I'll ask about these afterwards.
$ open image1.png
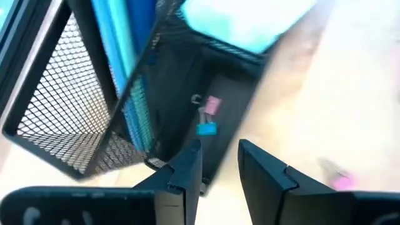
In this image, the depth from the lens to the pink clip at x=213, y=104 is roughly 17.4 cm.
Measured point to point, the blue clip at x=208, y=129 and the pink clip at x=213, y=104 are 2.2 cm apart.
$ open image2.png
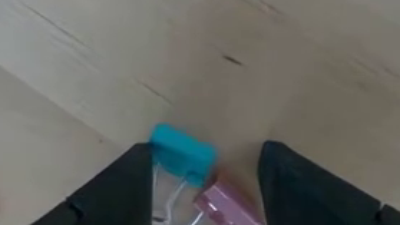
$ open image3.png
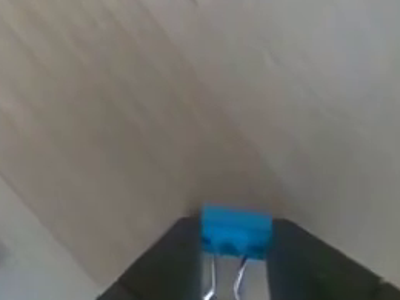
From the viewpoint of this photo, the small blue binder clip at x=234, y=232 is 10.1 cm away.
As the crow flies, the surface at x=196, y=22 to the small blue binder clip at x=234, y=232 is 4.3 cm.
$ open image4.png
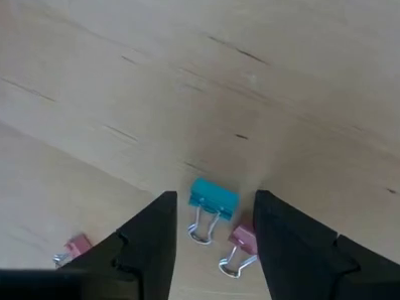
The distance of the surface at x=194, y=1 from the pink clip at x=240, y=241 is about 7.3 cm.
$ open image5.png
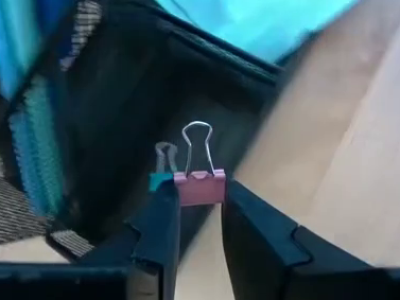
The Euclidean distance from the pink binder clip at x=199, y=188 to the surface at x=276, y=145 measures 7.8 cm.
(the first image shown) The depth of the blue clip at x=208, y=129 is 17.4 cm.
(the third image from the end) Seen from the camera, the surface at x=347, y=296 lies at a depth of 6.7 cm.
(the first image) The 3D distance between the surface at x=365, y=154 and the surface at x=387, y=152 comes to 1.5 cm.
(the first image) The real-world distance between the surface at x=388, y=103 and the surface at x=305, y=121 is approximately 6.1 cm.
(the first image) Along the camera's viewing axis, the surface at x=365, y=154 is 15.4 cm out.
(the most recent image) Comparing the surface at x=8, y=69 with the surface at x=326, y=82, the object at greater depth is the surface at x=326, y=82.
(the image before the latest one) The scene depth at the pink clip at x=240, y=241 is 10.6 cm.
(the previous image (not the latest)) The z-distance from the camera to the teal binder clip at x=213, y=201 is 10.0 cm.
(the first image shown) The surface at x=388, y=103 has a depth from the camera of 15.5 cm.
